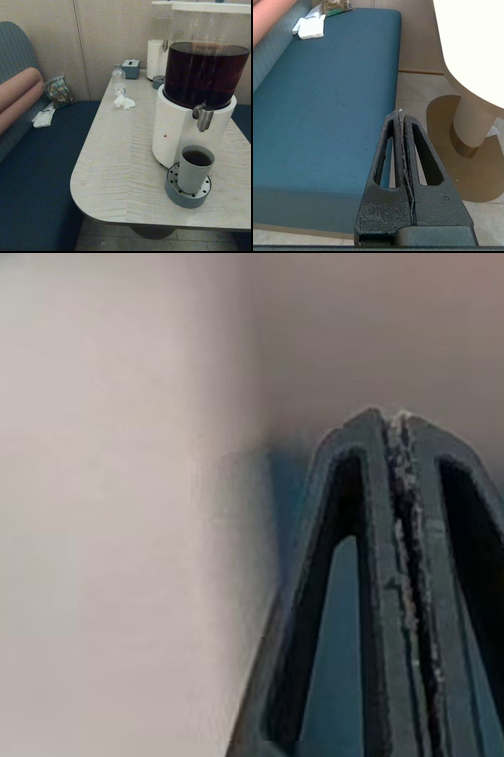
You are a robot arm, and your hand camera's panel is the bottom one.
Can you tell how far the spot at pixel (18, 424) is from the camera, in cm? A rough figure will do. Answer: Roughly 72 cm
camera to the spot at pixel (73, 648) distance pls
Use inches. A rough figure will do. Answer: Roughly 19 in
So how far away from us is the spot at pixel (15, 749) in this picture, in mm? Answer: Roughly 425 mm
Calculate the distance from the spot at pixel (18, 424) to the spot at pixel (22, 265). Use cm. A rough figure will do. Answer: Roughly 41 cm
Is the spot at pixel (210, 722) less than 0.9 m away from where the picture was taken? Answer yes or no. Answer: Yes
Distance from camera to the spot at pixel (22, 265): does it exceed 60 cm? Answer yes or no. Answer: Yes
